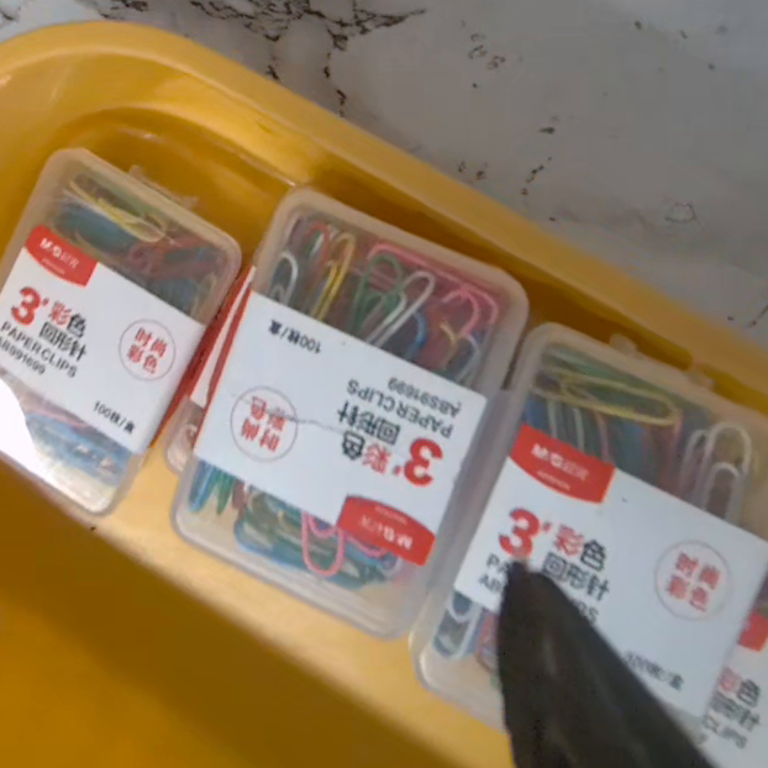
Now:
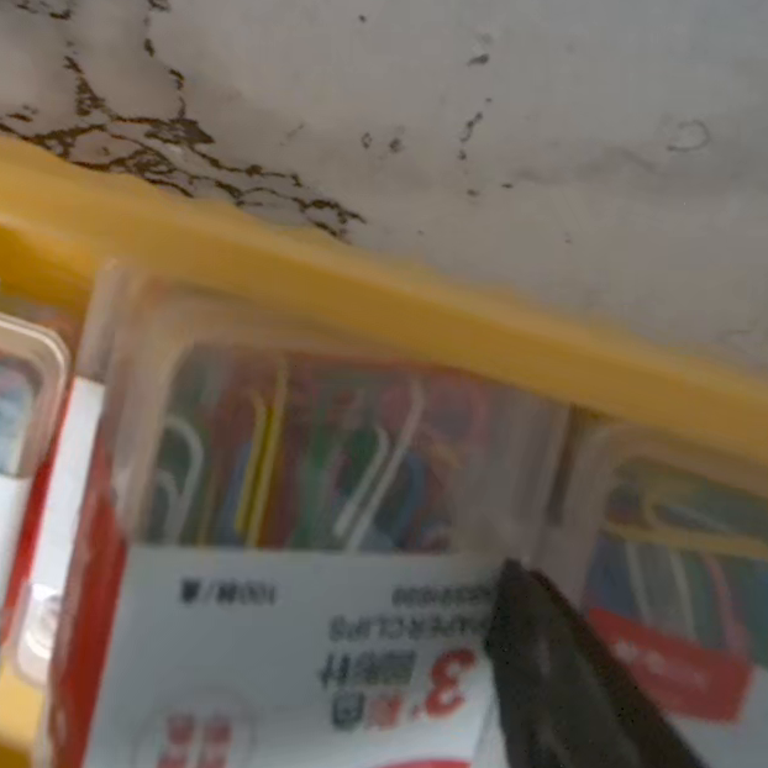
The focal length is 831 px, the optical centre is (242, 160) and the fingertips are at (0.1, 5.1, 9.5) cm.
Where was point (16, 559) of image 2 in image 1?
[184, 379]
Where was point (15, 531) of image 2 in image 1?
[188, 359]
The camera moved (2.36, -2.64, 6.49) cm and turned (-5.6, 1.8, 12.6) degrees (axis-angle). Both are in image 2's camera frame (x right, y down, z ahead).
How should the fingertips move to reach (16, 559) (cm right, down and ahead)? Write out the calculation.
Same point in image 1: (184, 379)
Lens distortion: small
Corrected for the turn = (184, 379) rotated by (5.6, -1.8, -12.6) degrees = (199, 305)
Parallax in y = 305 - 559 = -254 px
Pixels from centre = 305 - 160 = 145 px
Depth = (focal length * move down - pixels from centre * move ahead) / parallax = (831 * (-2.64) - 145 * 6.49) / (-254) = (-2193.84 - 941.05) / (-254) = -3134.89 / (-254) = 12.3 cm
Right of the camera: about -3.3 cm
Down from the camera: about 5.5 cm
Offset = (right, down, depth) - fingertips = (-3.3, 5.5, 12.3) - (0.1, 5.1, 9.5) = (-3.4, 0.4, 2.8) cm
Would closing now pinch that exact spot? no
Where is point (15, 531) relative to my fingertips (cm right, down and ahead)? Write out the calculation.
Same point in image 1: (188, 359)
Lens distortion: small
Corrected for the turn = (188, 359) rotated by (5.6, -1.8, -12.6) degrees = (198, 285)
Parallax in y = 285 - 531 = -246 px
Pixels from centre = 285 - 160 = 125 px
Depth = (focal length * move down - pixels from centre * move ahead) / parallax = (831 * (-2.64) - 125 * 6.49) / (-246) = (-2193.84 - 811.25) / (-246) = -3005.09 / (-246) = 12.2 cm
Right of the camera: about -3.3 cm
Down from the camera: about 5.1 cm
Offset = (right, down, depth) - fingertips = (-3.3, 5.1, 12.2) - (0.1, 5.1, 9.5) = (-3.4, 0.0, 2.7) cm
Would closing now pinch that exact spot? no
